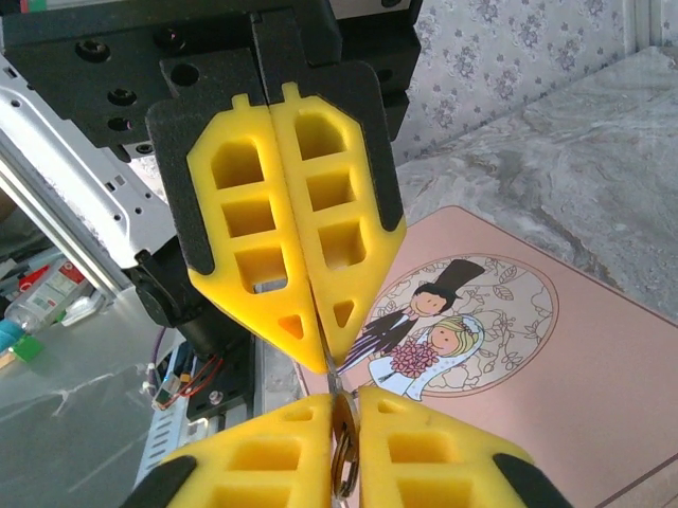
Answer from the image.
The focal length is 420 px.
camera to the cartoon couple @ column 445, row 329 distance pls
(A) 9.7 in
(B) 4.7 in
(A)
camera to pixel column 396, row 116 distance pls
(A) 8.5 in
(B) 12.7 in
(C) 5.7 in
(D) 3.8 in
(C)
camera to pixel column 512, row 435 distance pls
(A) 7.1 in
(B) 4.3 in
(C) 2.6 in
(A)
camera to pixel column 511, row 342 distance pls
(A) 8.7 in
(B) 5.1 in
(A)
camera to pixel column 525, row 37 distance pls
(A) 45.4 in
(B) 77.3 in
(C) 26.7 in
(C)
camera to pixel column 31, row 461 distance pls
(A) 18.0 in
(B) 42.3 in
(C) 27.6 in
(A)
